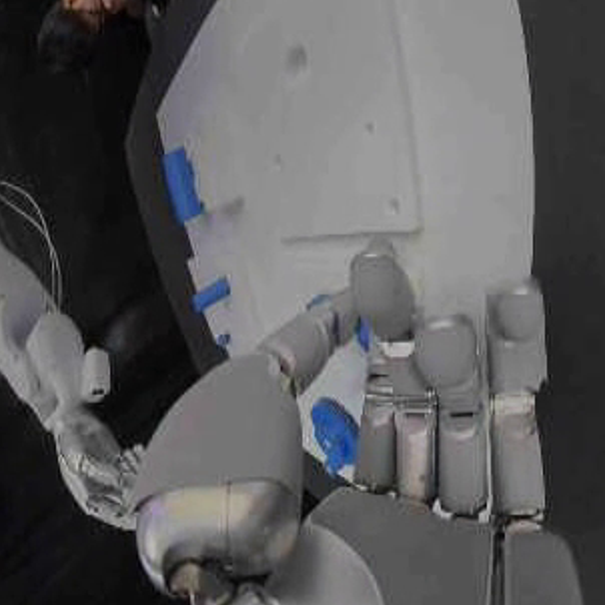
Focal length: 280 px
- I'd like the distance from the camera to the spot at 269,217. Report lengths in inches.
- Approximately 8.0 inches.
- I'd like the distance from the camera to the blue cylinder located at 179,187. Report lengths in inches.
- Approximately 10.3 inches.
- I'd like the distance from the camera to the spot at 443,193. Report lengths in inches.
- Approximately 4.1 inches.
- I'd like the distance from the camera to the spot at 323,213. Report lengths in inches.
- Approximately 6.0 inches.
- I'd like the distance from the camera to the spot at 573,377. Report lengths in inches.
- Approximately 3.2 inches.
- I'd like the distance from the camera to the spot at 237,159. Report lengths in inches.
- Approximately 8.2 inches.
